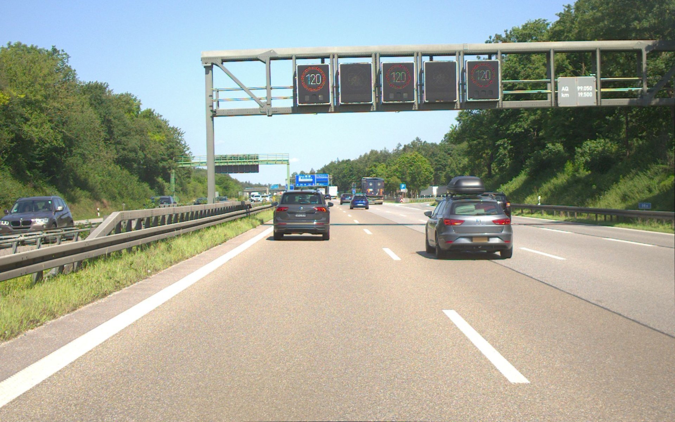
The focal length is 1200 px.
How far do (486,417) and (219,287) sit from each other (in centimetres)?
1108

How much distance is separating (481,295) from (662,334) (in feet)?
16.5

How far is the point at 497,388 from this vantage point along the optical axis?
9434mm

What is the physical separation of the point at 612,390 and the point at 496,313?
5.81 m

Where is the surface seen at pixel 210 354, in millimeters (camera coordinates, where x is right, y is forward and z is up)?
(-1168, 11262, -1373)

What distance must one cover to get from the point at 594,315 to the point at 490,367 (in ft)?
15.4

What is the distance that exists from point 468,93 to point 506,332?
4156 centimetres

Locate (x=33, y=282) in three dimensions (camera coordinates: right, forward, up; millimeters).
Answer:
(-4217, 16822, -1050)

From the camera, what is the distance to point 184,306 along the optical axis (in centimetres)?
1592

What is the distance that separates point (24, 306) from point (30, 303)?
0.52m

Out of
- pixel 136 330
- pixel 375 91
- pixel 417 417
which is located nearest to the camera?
pixel 417 417

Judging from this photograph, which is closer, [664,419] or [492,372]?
[664,419]

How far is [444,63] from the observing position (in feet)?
177

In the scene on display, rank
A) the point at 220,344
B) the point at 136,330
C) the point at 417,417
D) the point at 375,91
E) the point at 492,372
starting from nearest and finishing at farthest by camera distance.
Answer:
the point at 417,417 → the point at 492,372 → the point at 220,344 → the point at 136,330 → the point at 375,91

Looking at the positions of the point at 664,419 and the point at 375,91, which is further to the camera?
the point at 375,91

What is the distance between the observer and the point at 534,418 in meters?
8.16

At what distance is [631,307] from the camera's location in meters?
15.7

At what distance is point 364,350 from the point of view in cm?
1149

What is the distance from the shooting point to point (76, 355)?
36.5ft

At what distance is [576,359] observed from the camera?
11.0 meters

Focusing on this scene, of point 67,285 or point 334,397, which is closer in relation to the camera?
point 334,397

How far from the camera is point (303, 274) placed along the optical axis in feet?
72.3

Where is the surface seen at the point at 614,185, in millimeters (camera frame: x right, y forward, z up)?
(18041, 77771, 1381)
